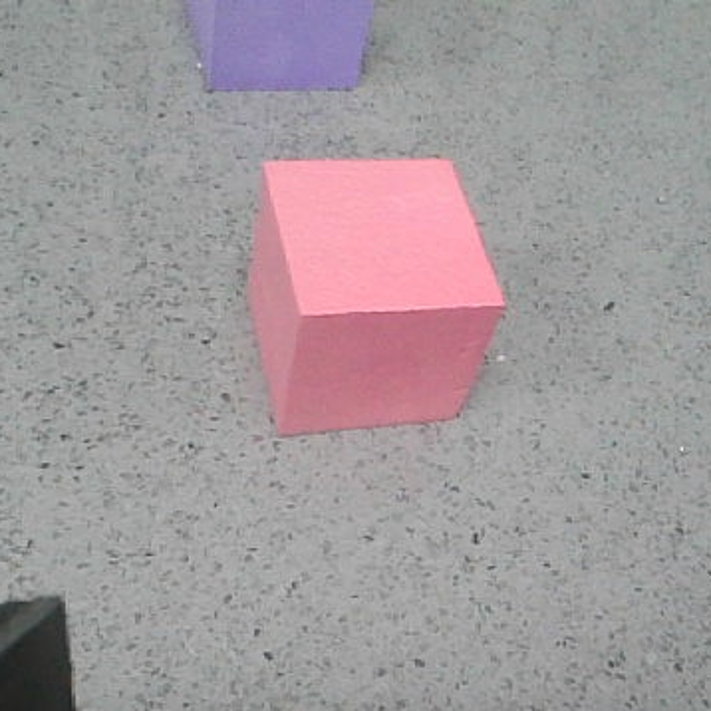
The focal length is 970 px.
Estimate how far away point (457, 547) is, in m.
0.292
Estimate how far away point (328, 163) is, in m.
0.291
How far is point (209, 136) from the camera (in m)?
0.370
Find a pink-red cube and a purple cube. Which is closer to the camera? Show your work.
Pink-red cube: pixel (376, 296), depth ≈ 26.6 cm
Purple cube: pixel (261, 44), depth ≈ 37.3 cm
Comparison: 26.6 < 37.3
Closer to the camera: pink-red cube
